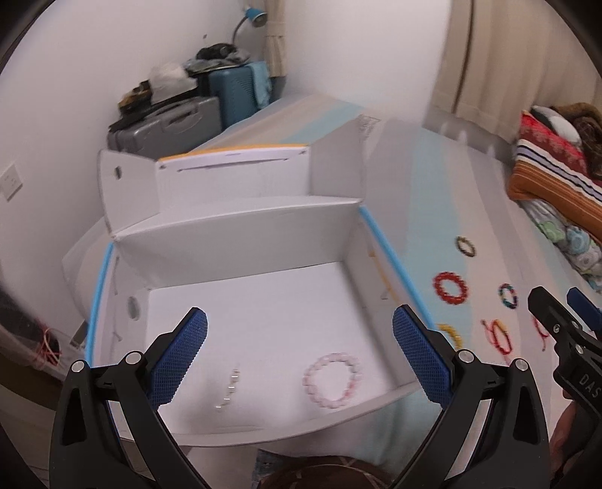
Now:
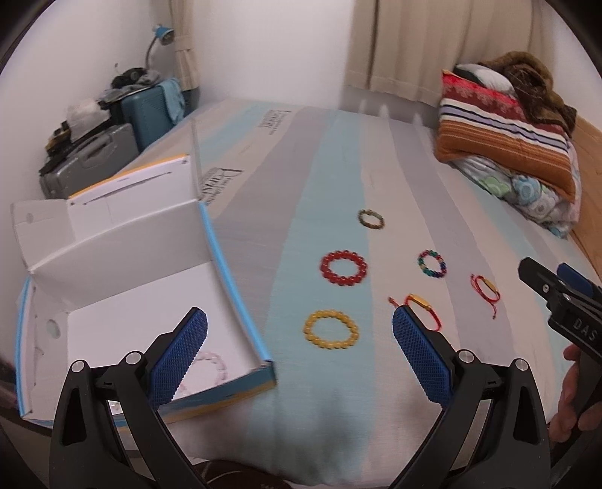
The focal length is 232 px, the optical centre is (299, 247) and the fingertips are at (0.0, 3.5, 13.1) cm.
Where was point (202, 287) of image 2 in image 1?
[332, 288]
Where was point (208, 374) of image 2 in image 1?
[341, 377]
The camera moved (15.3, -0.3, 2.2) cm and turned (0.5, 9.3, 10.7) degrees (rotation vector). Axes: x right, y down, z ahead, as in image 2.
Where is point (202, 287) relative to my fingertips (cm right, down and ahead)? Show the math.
Match in image 1: (332, 288)
Lens distortion: too large to triangulate
Estimated depth ≈ 32.7 cm
Right of the camera ≈ -14.6 cm
Down from the camera ≈ 6.1 cm
Offset = (right, down, depth) - fingertips = (-14.6, 6.1, 32.7) - (0.0, 3.5, 13.1) = (-14.6, 2.6, 19.6) cm
Between the fingers? no
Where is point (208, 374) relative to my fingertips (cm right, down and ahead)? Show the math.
Match in image 1: (341, 377)
Lens distortion: too large to triangulate
Estimated depth ≈ 23.8 cm
Right of the camera ≈ -11.1 cm
Down from the camera ≈ 15.6 cm
Offset = (right, down, depth) - fingertips = (-11.1, 15.6, 23.8) - (0.0, 3.5, 13.1) = (-11.1, 12.1, 10.7) cm
Between the fingers? no
